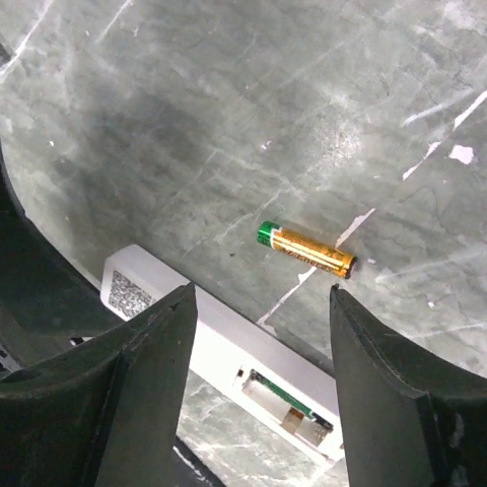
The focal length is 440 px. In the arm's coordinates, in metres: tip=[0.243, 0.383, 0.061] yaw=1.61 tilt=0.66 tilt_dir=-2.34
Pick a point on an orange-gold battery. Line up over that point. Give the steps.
Orange-gold battery: at (334, 261)
Going straight down, the gripper lands at: (313, 249)
Gap right in the image ~ 0.009 m
Gap up in the image ~ -0.004 m
Image right, in the arm's axes = (cos(yaw), sin(yaw)) = (cos(1.61), sin(1.61)) = (-0.039, 0.999)
Image up, in the arm's axes = (-sin(yaw), cos(yaw)) = (-0.999, -0.039)
Move = gap right * image right + gap up * image up = 0.009 * (-0.039, 0.999) + (-0.004) * (-0.999, -0.039) = (0.004, 0.009) m
Goal = tip + move = (0.243, 0.383) + (0.004, 0.009) = (0.247, 0.392) m
Distance to move = sqrt(0.004**2 + 0.009**2) = 0.010 m
Lined up to begin with (within 0.02 m)? 0.010 < 0.02, so yes
